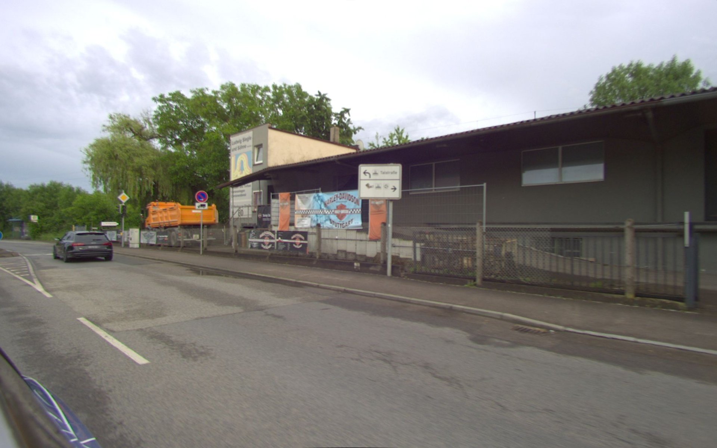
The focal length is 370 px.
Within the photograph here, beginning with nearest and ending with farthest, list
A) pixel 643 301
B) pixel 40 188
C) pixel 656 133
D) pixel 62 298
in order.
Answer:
pixel 643 301 < pixel 62 298 < pixel 656 133 < pixel 40 188

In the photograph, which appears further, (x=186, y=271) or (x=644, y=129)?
(x=186, y=271)

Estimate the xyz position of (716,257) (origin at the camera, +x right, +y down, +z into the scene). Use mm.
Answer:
(9823, 897, 10066)

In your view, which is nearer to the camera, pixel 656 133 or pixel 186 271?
pixel 656 133

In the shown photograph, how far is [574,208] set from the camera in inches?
489

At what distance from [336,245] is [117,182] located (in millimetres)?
29960

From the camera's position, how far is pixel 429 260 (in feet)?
37.0

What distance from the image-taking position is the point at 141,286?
10.3 m

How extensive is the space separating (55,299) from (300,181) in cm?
1541

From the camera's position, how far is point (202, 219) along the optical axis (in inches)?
1007

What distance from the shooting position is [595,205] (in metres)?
12.0

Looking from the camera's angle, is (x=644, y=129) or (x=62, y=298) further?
(x=644, y=129)

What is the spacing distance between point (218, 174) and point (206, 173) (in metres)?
1.04

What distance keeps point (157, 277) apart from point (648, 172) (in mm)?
15602

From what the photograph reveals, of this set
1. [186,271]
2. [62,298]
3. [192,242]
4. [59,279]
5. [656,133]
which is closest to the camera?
[62,298]

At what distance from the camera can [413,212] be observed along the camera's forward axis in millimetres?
16845

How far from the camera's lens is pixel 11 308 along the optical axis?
717 cm

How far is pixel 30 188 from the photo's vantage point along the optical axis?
61.2 m

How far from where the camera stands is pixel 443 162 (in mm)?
15915

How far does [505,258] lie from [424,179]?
24.5 ft

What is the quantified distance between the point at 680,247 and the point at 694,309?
5.28 m

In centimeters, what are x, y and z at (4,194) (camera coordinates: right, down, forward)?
(-5857, -461, 6261)

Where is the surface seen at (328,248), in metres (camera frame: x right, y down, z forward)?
(-0.97, 1.00, 14.64)
